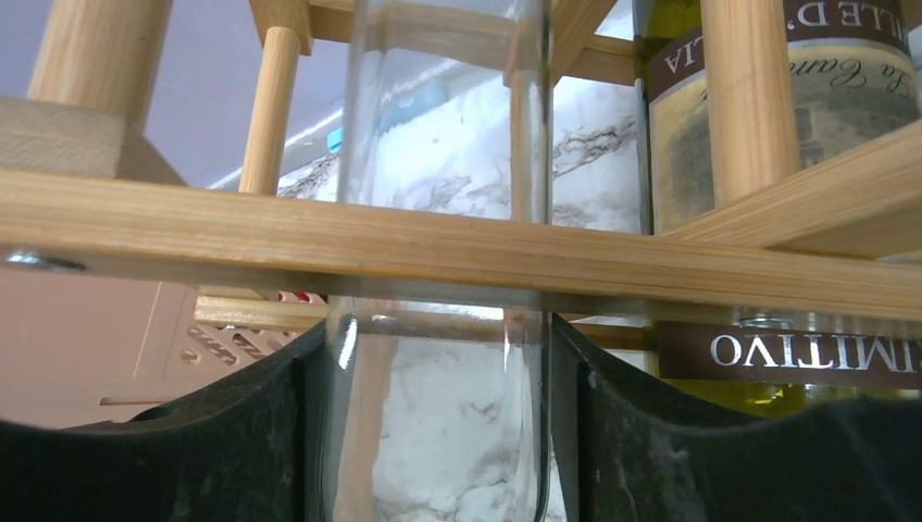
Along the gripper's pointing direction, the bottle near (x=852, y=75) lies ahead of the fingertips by 0.034m.
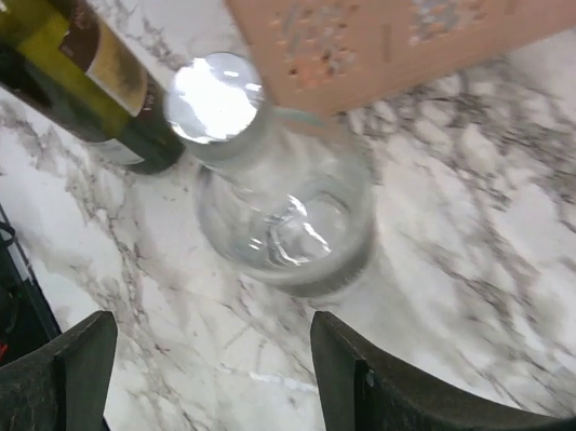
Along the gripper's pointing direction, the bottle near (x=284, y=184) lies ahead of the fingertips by 0.072m.
